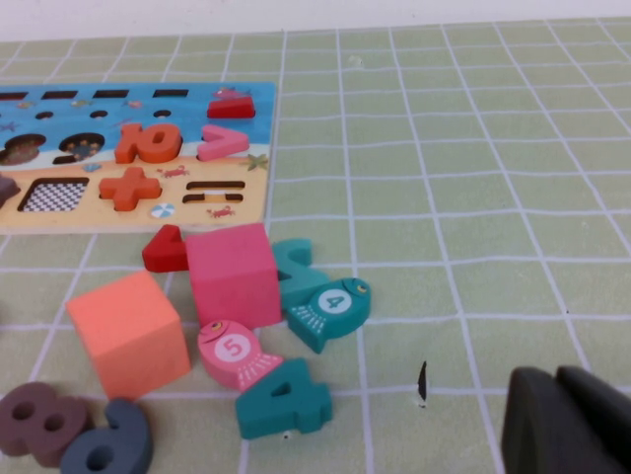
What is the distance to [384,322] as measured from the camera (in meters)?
0.274

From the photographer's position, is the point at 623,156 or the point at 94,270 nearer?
the point at 94,270

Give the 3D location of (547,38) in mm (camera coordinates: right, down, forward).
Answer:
(203, -175, 510)

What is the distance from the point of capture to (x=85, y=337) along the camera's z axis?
0.227 meters

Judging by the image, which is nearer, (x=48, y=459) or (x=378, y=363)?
(x=48, y=459)

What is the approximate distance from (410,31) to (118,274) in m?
0.356

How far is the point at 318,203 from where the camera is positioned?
1.128 ft

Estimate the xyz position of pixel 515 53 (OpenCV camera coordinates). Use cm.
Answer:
(16.8, -15.4, 48.7)

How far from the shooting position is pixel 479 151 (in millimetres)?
381

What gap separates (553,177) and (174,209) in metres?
0.224

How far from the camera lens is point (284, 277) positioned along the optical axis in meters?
0.284

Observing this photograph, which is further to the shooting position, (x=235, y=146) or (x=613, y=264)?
(x=235, y=146)

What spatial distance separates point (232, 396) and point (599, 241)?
0.207m

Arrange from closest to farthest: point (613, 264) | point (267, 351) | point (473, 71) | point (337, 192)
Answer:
point (267, 351) < point (613, 264) < point (337, 192) < point (473, 71)

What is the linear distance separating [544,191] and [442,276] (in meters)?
0.100

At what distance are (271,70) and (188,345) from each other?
0.283 metres

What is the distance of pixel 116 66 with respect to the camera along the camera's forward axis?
0.488 meters

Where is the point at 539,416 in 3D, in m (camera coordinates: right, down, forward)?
(0.036, 0.027, 0.093)

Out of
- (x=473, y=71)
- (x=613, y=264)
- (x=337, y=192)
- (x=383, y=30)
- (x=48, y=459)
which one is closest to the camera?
(x=48, y=459)

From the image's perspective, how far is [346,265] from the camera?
0.998 feet

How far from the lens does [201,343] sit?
0.829 ft

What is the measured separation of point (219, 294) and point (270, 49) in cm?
31.6

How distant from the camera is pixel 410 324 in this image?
0.896 feet
